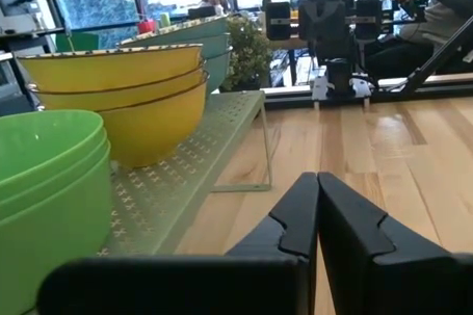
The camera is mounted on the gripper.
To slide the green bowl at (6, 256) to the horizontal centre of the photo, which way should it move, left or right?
right

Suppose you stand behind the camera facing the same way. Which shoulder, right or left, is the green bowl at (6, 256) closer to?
left

